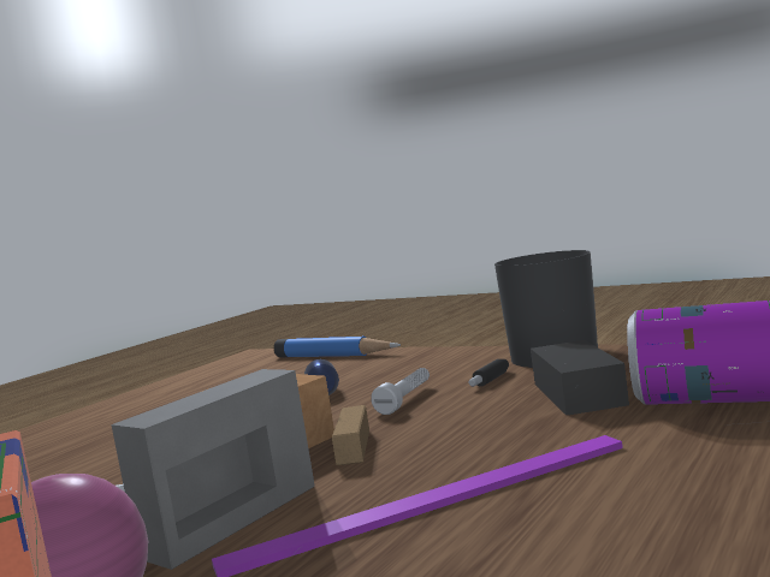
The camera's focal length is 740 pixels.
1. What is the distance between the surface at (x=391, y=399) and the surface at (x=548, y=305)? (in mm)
134 mm
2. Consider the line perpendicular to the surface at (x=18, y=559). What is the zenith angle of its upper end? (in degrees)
90°
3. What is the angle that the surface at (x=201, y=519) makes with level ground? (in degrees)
2°
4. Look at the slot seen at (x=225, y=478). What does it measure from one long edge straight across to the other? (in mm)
30 mm
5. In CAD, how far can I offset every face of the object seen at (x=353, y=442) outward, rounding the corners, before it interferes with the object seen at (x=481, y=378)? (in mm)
88 mm
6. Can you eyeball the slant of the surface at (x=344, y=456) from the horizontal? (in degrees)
90°
